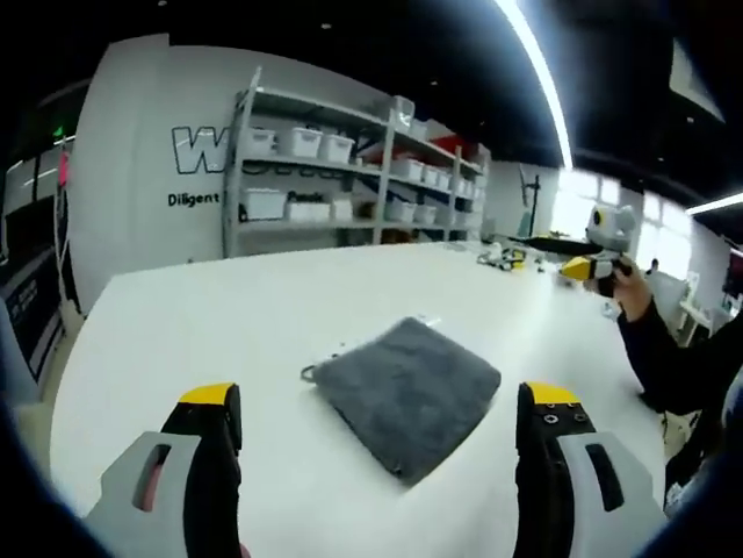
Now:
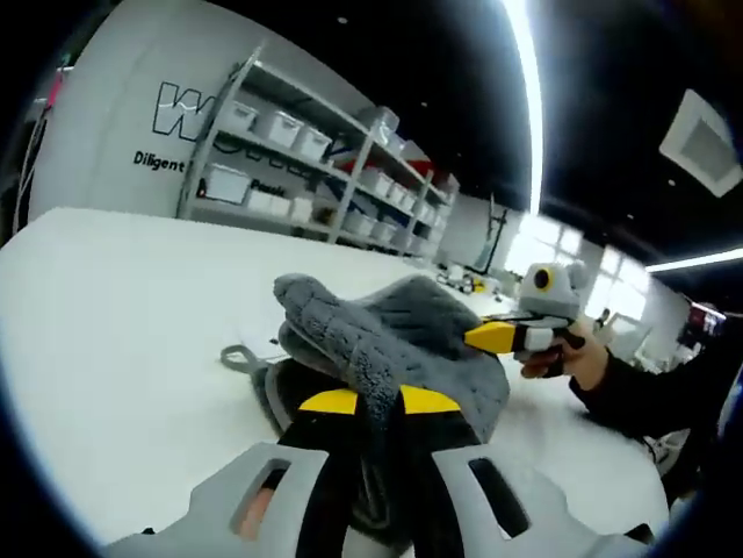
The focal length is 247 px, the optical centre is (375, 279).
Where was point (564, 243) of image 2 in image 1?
[604, 194]
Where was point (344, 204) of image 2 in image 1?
[381, 196]
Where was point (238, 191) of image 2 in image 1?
[277, 208]
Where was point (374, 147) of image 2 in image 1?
[397, 136]
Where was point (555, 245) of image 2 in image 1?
[596, 198]
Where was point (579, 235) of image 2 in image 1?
[617, 184]
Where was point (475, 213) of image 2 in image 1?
[511, 177]
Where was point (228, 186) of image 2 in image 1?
[266, 206]
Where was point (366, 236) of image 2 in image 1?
[410, 222]
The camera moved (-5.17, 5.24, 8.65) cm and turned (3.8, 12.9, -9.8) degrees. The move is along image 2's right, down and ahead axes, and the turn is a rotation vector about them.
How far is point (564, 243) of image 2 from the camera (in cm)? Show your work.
In image 1: (604, 194)
Lens distortion: too large to triangulate
Depth by eye ≈ 439.1 cm
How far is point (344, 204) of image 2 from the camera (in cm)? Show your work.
In image 1: (381, 196)
Lens distortion: small
Corrected for the turn = (381, 196) rotated by (-3.8, -12.9, 9.8) degrees = (338, 210)
Shift in x = 338 − 344 = -6 px, too small to triangulate
Depth by eye ≈ 241.1 cm
